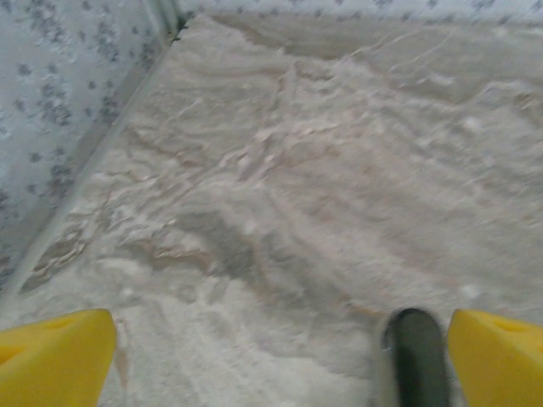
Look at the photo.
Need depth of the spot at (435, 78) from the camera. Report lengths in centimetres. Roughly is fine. about 36 centimetres
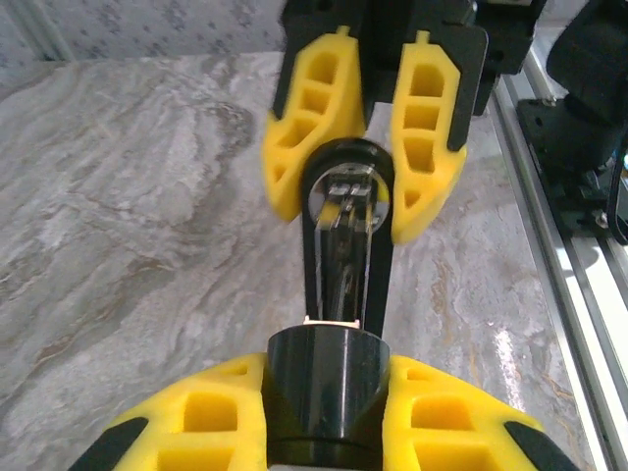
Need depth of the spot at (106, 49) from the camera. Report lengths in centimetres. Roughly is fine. about 69 centimetres
